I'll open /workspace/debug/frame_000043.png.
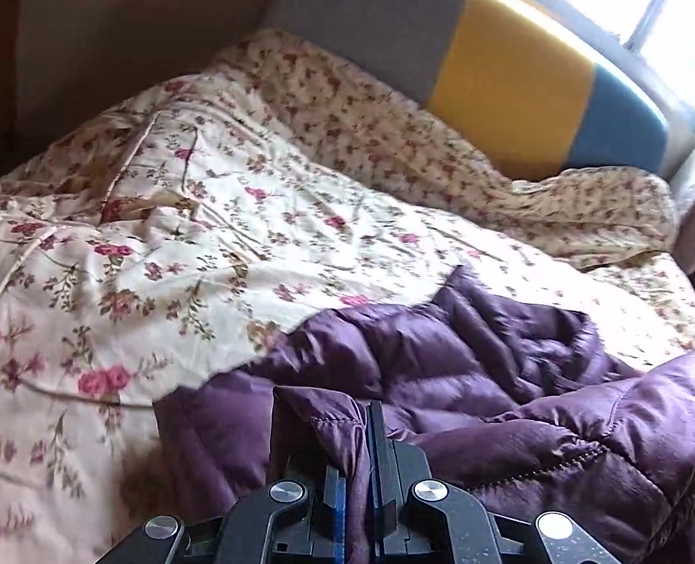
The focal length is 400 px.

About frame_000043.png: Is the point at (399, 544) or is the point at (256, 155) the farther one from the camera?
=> point at (256, 155)
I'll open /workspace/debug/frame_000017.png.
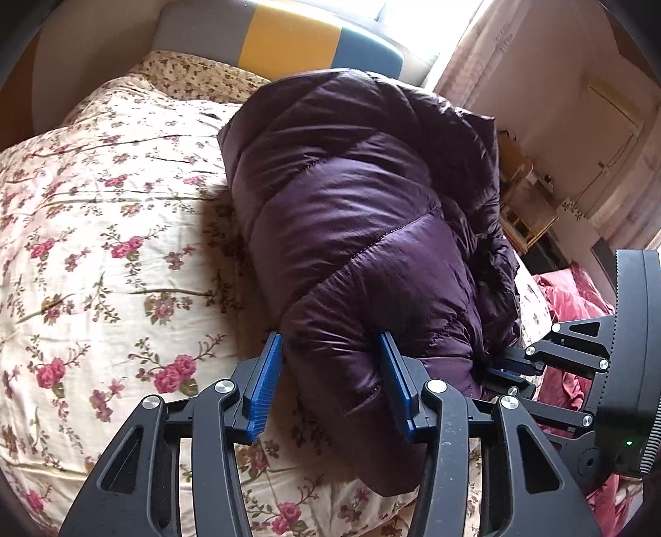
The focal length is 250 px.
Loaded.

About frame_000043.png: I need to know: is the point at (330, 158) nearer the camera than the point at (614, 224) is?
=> Yes.
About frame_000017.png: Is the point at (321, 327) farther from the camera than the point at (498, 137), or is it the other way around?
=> point at (498, 137)
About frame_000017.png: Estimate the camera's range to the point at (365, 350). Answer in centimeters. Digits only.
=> 11.6
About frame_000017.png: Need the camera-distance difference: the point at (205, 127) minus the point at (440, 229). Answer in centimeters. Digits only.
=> 17.6
